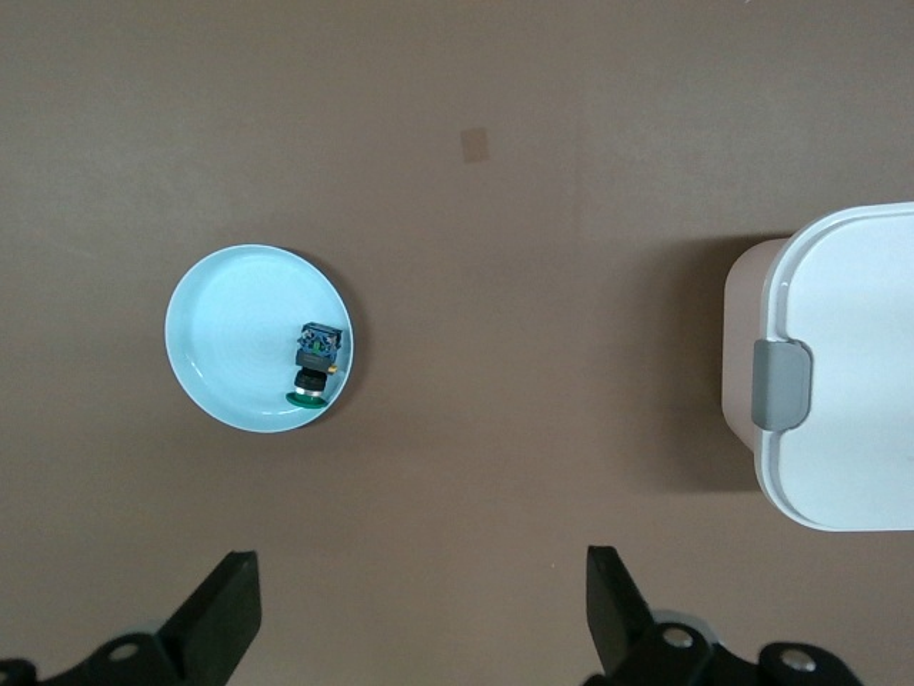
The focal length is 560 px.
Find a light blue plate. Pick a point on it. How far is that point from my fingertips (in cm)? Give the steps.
Where the fingertips would meet: at (426, 558), depth ~ 16.4 cm
Light blue plate: at (239, 310), depth ~ 54.4 cm
Ahead = object depth - fingertip depth = 54.4 - 16.4 = 38.0 cm
Right of the fingertips ~ -20.9 cm
Down from the fingertips ~ -10.0 cm
Total distance = sqrt(ahead**2 + right**2 + down**2) = sqrt(38.0**2 + (-20.9)**2 + (-10.0)**2) = 44.5 cm
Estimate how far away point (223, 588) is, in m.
0.13
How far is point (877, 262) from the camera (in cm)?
36.5
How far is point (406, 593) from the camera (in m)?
0.60
